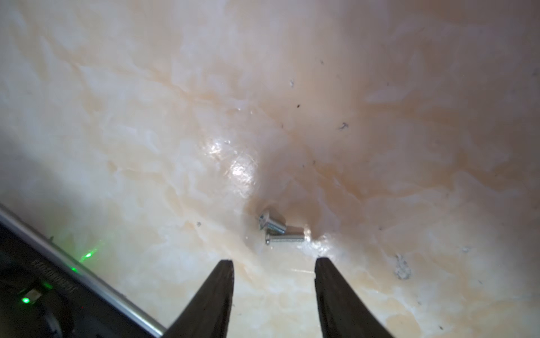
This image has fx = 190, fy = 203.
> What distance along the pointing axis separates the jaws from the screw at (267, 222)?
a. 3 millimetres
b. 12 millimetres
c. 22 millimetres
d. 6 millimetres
c.
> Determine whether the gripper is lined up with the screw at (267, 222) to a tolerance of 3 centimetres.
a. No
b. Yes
b.
